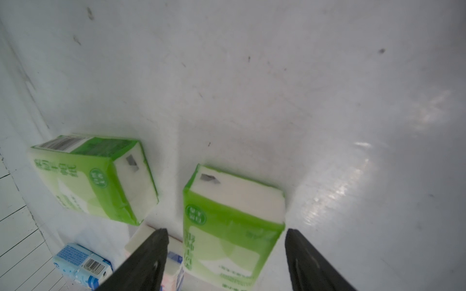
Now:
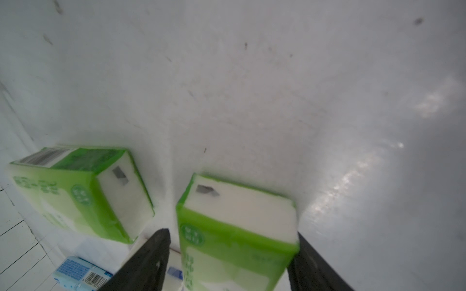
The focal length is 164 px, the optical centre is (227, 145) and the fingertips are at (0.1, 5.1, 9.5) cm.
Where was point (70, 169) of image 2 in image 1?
[89, 154]
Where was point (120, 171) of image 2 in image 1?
[133, 159]
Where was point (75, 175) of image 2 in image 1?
[94, 160]
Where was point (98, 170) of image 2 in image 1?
[115, 156]
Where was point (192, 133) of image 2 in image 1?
[199, 129]
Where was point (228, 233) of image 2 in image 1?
[226, 213]
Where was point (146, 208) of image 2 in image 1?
[151, 195]
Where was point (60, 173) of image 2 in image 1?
[80, 157]
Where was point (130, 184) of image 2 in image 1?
[140, 171]
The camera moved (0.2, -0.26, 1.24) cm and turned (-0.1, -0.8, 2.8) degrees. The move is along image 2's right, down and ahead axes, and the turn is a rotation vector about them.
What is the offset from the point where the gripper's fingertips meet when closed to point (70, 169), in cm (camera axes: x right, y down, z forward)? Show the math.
Match in image 1: (89, 154)
Lens distortion: small
With the camera's turn undone = (89, 154) rotated by (0.1, 0.8, -2.8) degrees = (93, 160)
Shift in x = 93 - 70 = 23 px
Pixels from centre = 93 - 227 = -134 px
Depth = (focal length × move right - pixels from centre × move ahead) / shift = (164 × 0.2 - (-134) × 1.24) / 23 = (32.8 - (-166.16)) / 23 = 198.96 / 23 = 8.7 cm
Right of the camera = (x - centre x) × depth / focal length = (70 - 227) × 8.7 / 164 = -8.3 cm
Down from the camera = (y - centre y) × depth / focal length = (169 - 145) × 8.7 / 164 = 1.3 cm
Offset = (right, down, depth) - fingertips = (-8.3, 1.3, 8.7) - (0.1, 5.1, 9.5) = (-8.4, -3.8, -0.8) cm
Between the fingers? no
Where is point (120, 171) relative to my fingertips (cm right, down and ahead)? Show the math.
Match in image 1: (133, 159)
Lens distortion: small
With the camera's turn undone = (133, 159) rotated by (0.1, 0.8, -2.8) degrees = (137, 163)
Shift in x = 137 - 120 = 17 px
Pixels from centre = 137 - 227 = -90 px
Depth = (focal length × move right - pixels from centre × move ahead) / shift = (164 × 0.2 - (-90) × 1.24) / 17 = (32.8 - (-111.6)) / 17 = 144.4 / 17 = 8.5 cm
Right of the camera = (x - centre x) × depth / focal length = (120 - 227) × 8.5 / 164 = -5.5 cm
Down from the camera = (y - centre y) × depth / focal length = (171 - 145) × 8.5 / 164 = 1.3 cm
Offset = (right, down, depth) - fingertips = (-5.5, 1.3, 8.5) - (0.1, 5.1, 9.5) = (-5.6, -3.8, -1.0) cm
Between the fingers? no
